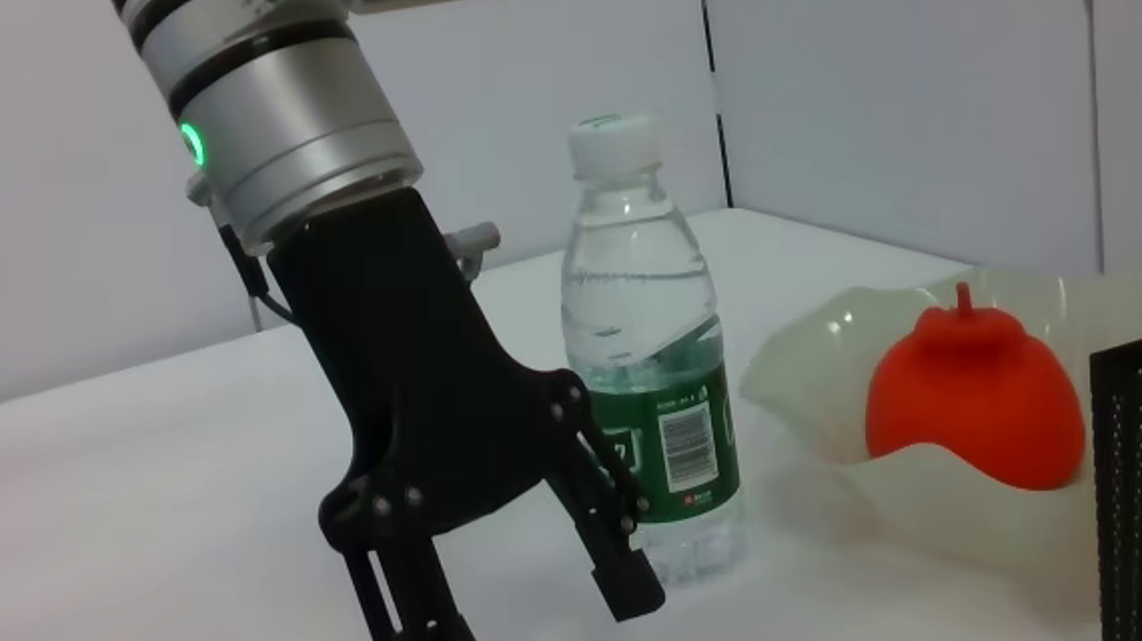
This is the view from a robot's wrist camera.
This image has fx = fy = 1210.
the bottle overall length = 0.179 meters
depth order the plate vs the bottle - farther = the plate
the bottle span across = 0.058 meters
the orange depth = 0.480 meters
